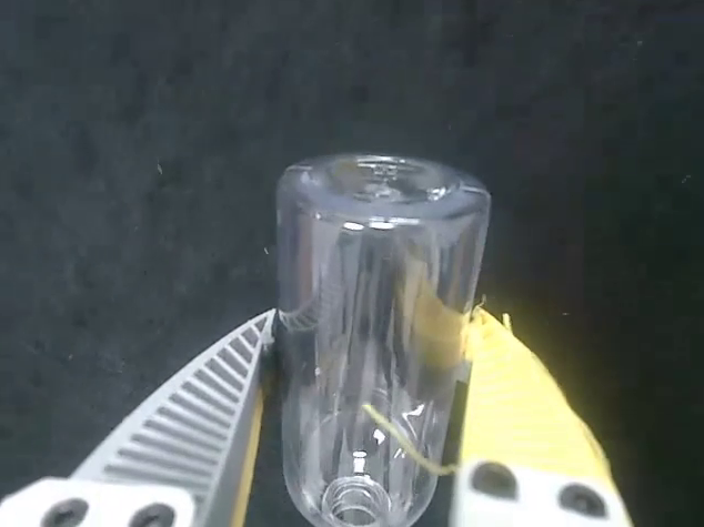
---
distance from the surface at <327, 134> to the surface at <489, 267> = 6.9 cm
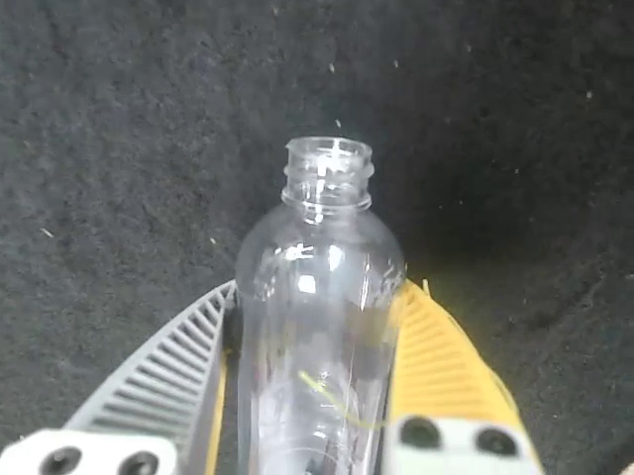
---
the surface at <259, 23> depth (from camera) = 10.3 cm
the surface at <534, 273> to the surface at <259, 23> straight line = 10.1 cm
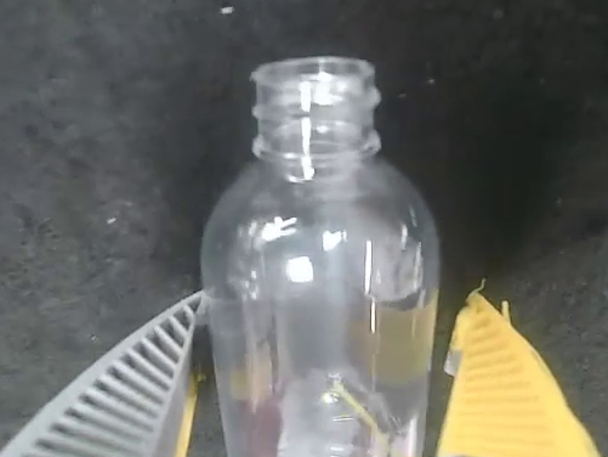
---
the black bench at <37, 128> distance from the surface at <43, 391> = 6.9 cm
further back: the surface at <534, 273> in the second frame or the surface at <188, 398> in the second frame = the surface at <534, 273> in the second frame
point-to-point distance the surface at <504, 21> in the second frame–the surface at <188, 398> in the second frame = 10.7 cm
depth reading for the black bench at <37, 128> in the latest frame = 10.9 cm
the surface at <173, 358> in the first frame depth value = 17.5 cm
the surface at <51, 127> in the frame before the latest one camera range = 11.4 cm
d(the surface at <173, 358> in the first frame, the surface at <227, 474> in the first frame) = 9.8 cm
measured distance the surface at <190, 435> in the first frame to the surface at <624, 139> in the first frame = 15.4 cm
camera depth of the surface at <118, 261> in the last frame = 12.3 cm
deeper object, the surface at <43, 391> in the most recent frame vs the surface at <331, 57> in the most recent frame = the surface at <43, 391> in the most recent frame
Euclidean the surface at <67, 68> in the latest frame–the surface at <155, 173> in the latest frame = 2.6 cm
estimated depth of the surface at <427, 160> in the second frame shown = 11.8 cm
